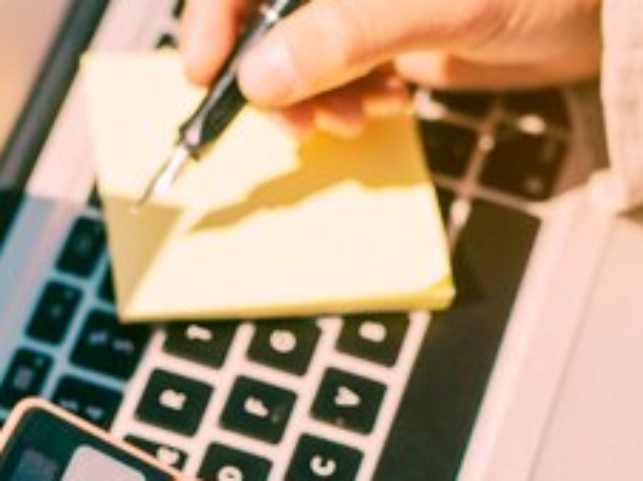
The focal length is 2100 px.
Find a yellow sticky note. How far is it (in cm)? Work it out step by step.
Position in the image: (260, 209)
Edges: (98, 157), (448, 266)
Span in the image = √((448 - 98)² + (266 - 157)²) = 367 px
Real span ≈ 9.4 cm
Depth = focal length × real span / span in the image = 2100 × 9.4 / 367 = 53.8 cm
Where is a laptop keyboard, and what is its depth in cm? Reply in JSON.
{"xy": [308, 371], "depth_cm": 52.8}
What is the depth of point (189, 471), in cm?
52.3
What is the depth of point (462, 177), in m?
0.550
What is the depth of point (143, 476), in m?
0.507
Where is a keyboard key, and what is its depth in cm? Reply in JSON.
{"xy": [453, 371], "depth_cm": 53.1}
